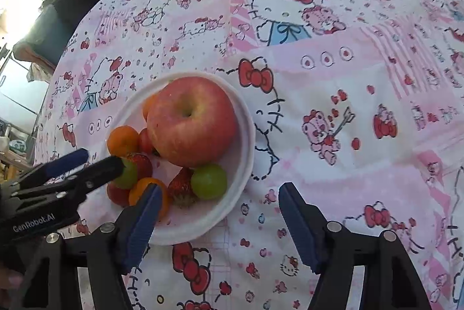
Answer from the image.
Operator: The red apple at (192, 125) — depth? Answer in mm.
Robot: ~161 mm
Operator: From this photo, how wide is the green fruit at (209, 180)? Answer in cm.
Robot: ~3.2 cm
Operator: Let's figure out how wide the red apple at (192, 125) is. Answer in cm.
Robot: ~7.6 cm
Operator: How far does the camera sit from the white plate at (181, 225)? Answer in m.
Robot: ~0.183 m
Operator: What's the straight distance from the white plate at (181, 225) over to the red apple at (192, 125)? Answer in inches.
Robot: ~3.9 in
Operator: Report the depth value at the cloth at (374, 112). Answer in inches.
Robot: ~5.8 in
